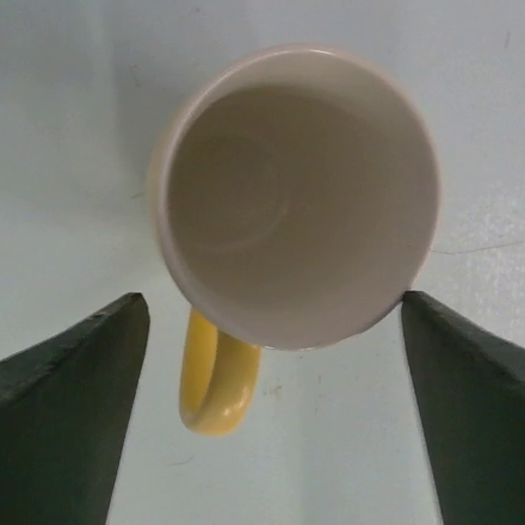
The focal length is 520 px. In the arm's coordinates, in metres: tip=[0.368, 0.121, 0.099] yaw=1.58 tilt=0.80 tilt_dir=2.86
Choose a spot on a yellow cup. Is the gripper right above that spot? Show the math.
Yellow cup: pixel (294, 173)
Spot straight below the gripper: (246, 282)
Offset right in the picture: about 0.029 m
Offset up in the picture: about 0.039 m
Picture right, in the arm's axes = (cos(yaw), sin(yaw)) = (cos(1.58), sin(1.58)) = (-0.009, 1.000)
Picture up, in the arm's axes = (-sin(yaw), cos(yaw)) = (-1.000, -0.009)
Move = offset right * picture right + offset up * picture up = 0.029 * (-0.009, 1.000) + 0.039 * (-1.000, -0.009) = (-0.039, 0.029) m
Goal = tip + move = (0.368, 0.121) + (-0.039, 0.029) = (0.329, 0.150) m
Length of the move = sqrt((-0.039)^2 + 0.029^2) = 0.049 m
Lined up (within 0.02 m)? 0.049 >= 0.02, so no
